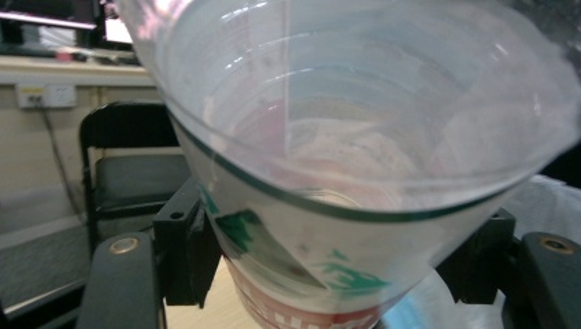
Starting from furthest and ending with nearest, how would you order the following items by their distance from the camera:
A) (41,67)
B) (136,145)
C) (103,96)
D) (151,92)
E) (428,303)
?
1. (151,92)
2. (103,96)
3. (41,67)
4. (136,145)
5. (428,303)

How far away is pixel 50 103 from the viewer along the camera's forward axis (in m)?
1.17

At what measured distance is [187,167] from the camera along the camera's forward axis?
128.7cm

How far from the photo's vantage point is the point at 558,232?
27.2 centimetres

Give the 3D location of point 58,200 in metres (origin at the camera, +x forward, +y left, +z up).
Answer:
(1.592, 1.256, -0.195)

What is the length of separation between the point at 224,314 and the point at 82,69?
1.28m

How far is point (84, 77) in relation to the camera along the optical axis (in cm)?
122.0

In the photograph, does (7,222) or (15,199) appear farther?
(15,199)

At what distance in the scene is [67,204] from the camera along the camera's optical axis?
5.195ft

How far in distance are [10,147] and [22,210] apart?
515 mm

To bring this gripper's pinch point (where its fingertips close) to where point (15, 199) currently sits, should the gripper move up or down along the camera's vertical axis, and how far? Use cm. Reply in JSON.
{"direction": "down", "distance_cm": 17.6}

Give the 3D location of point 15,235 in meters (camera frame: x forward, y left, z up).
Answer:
(1.337, 1.244, -0.319)

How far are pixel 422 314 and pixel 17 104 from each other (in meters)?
1.50

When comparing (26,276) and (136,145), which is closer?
(136,145)

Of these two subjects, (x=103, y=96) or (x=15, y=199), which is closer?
(x=103, y=96)

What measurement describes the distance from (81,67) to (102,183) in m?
0.54

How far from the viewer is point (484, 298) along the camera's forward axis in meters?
0.07

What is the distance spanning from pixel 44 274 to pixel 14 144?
20.87 inches

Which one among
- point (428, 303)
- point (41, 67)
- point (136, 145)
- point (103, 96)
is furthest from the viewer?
point (103, 96)

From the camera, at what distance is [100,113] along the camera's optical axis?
0.83 metres

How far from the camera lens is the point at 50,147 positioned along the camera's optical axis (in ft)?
4.06

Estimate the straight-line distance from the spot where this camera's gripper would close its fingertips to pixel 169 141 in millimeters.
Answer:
974

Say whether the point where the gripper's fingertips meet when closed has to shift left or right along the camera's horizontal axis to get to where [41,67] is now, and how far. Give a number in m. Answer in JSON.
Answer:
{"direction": "left", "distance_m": 0.963}

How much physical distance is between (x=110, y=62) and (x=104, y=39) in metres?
0.23

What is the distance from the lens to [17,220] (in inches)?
56.01

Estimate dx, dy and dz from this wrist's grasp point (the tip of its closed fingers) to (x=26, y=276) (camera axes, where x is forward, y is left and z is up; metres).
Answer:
(1.054, 1.052, -0.433)

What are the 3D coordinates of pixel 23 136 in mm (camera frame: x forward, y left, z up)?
(1165, 1054, 112)
